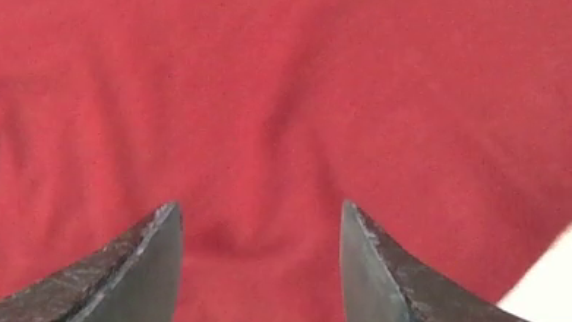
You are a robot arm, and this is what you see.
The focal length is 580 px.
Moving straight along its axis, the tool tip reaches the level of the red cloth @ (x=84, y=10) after 18 cm.
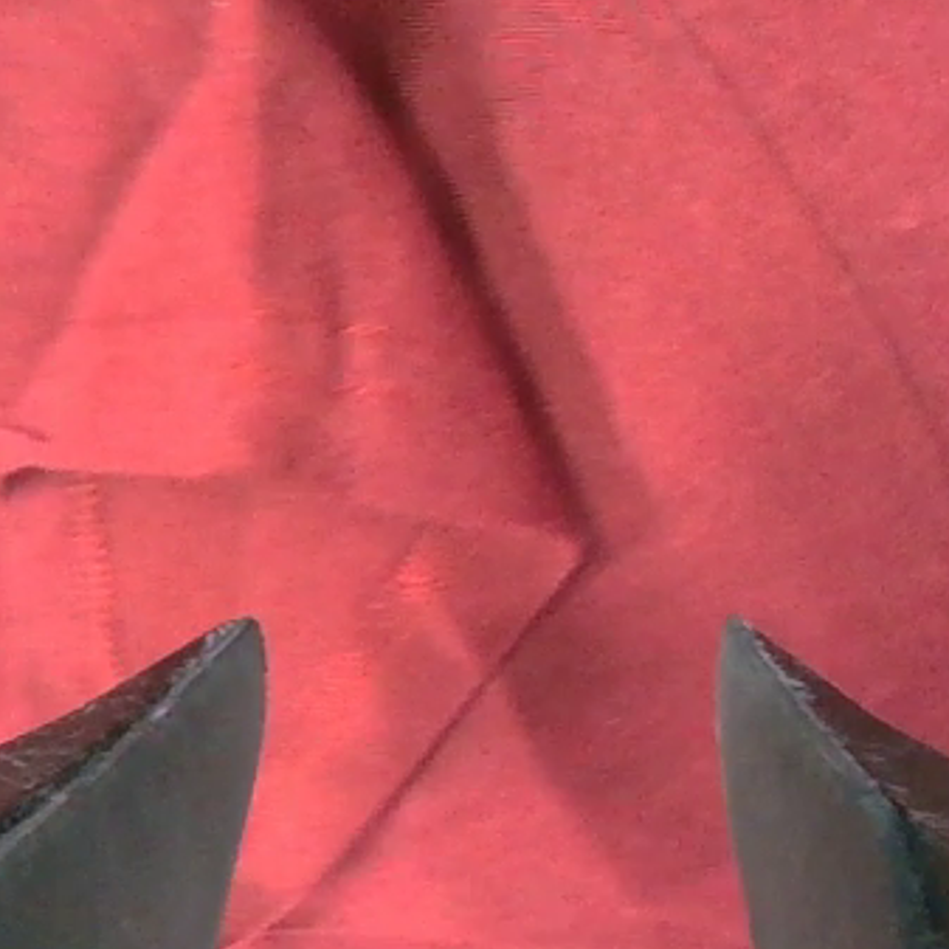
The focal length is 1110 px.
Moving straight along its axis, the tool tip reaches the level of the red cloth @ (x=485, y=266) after 5 cm.
